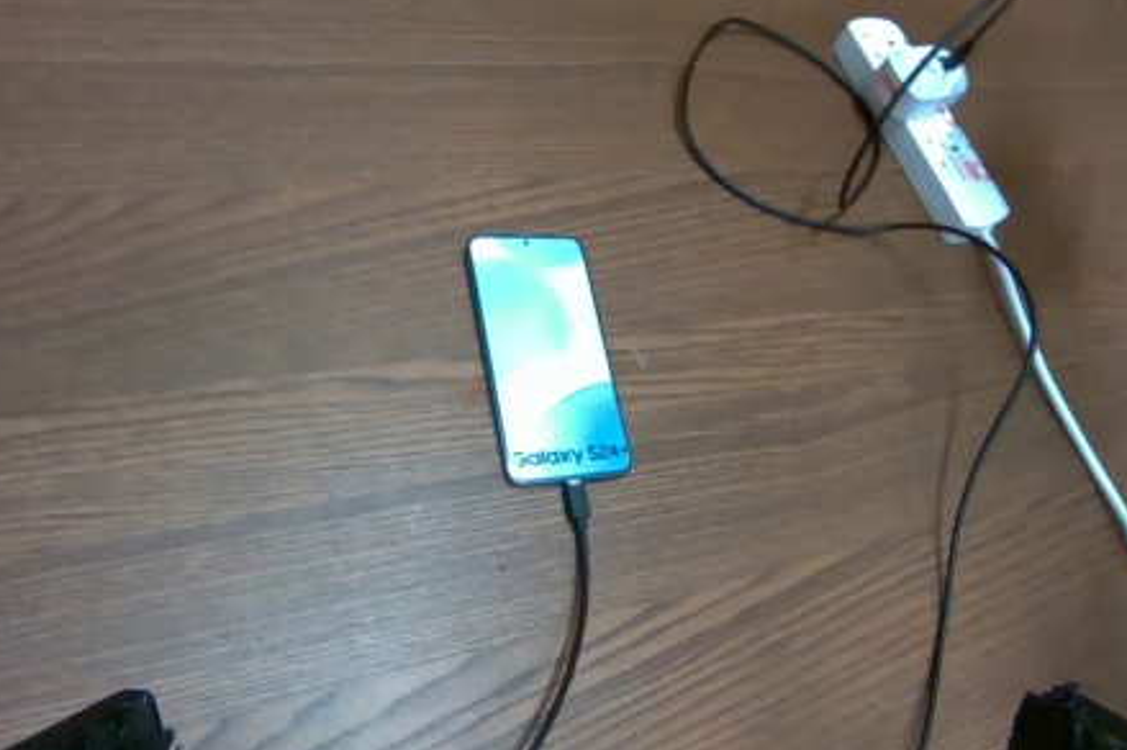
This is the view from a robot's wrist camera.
Find the true width of the phone. A rough figure will do.
Answer: The phone: about 0.07 metres.
How far is the phone from where the picture was taken? A rough figure will do.
Answer: 0.48 metres, roughly.
